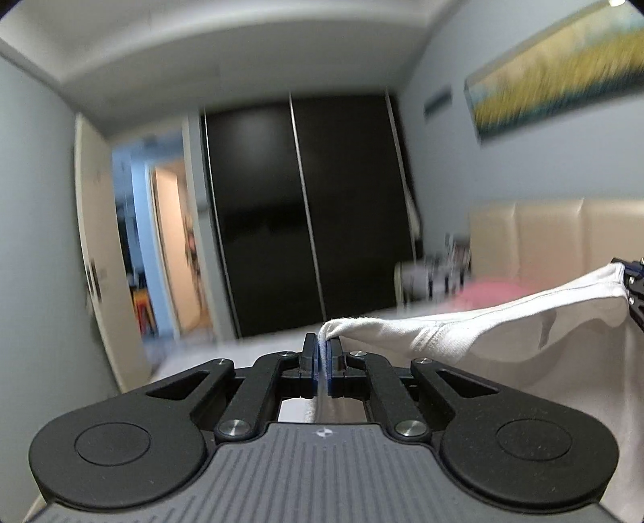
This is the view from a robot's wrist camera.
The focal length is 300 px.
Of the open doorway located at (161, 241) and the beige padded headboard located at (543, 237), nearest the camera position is the beige padded headboard.
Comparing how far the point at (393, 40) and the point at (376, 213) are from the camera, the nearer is the point at (393, 40).
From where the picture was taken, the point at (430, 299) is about 1.81 m away.
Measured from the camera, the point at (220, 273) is 2.33 m away.
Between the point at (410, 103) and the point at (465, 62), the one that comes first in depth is the point at (465, 62).
